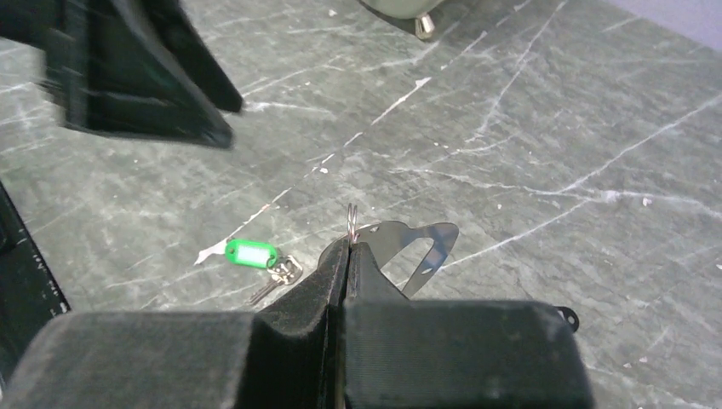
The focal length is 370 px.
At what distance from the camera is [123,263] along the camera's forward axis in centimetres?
34.2

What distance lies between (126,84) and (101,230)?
0.745ft

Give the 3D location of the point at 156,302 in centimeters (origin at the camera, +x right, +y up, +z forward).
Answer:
(-18.7, -8.7, 32.4)

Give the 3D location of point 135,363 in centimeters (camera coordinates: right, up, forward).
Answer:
(-2.0, -1.4, 3.1)

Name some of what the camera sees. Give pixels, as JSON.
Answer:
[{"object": "keyring", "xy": [419, 243]}]

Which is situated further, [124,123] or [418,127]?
[418,127]

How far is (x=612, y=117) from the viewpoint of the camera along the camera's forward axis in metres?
0.401

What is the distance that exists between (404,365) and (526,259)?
13.03 inches

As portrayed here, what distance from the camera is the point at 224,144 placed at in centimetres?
23.3

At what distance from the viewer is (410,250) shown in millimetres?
336

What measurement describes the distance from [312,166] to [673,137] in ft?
1.249

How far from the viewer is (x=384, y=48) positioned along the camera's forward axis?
0.467m

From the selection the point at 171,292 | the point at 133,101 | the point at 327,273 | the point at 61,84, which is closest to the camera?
the point at 327,273

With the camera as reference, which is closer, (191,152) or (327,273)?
(327,273)

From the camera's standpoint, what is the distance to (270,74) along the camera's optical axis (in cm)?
45.2

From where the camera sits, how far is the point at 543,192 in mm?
360

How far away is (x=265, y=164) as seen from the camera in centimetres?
39.0

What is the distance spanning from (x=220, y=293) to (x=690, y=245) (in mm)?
422
